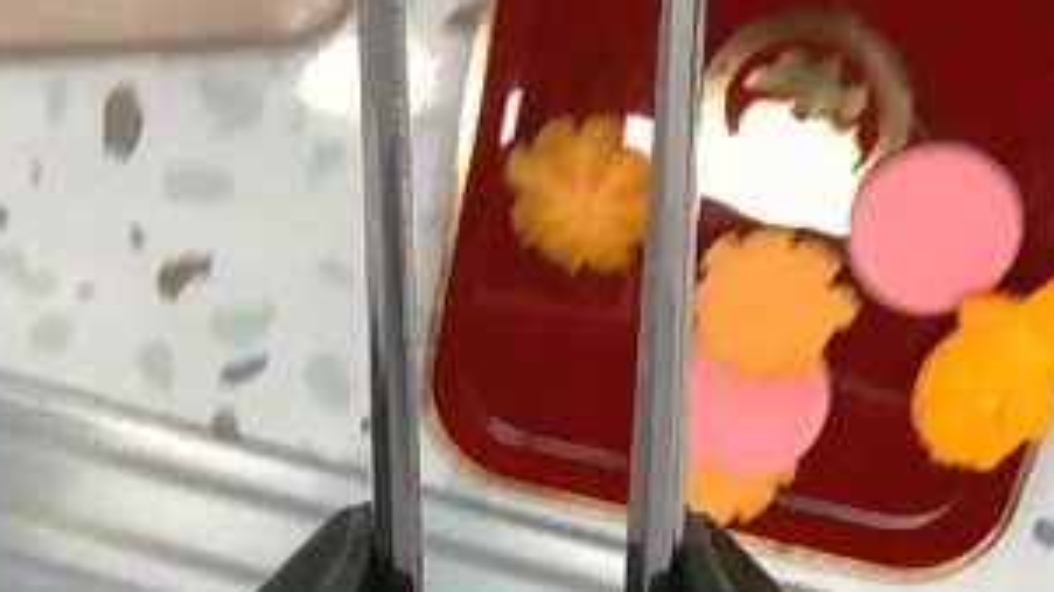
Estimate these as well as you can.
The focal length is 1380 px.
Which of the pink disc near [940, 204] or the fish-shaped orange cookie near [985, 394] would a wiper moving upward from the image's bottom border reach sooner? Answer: the fish-shaped orange cookie
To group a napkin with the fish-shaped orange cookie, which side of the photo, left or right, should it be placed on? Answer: right
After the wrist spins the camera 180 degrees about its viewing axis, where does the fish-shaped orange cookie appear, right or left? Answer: left
